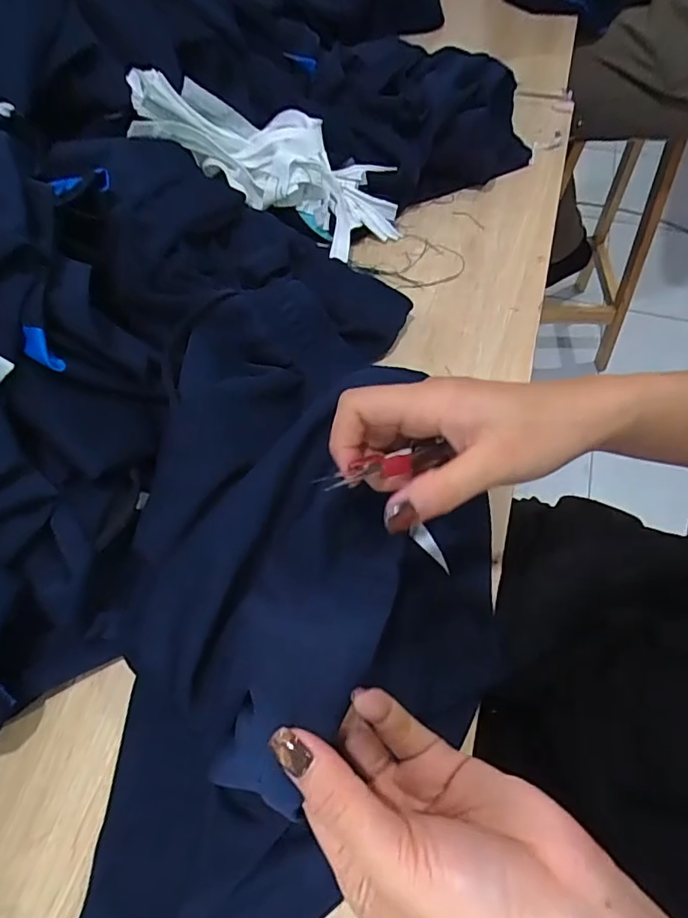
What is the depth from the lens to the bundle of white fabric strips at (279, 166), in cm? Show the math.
Edges: (128, 72), (399, 234)
Real size across the view ≈ 31.5 cm
Size in the image = √((399 − 128)² + (234 − 72)²) = 316 px
Focal length ≈ 530 px
Depth = focal length × real size ÷ size in the image = 530 × 31.5 ÷ 316 = 52.8 cm
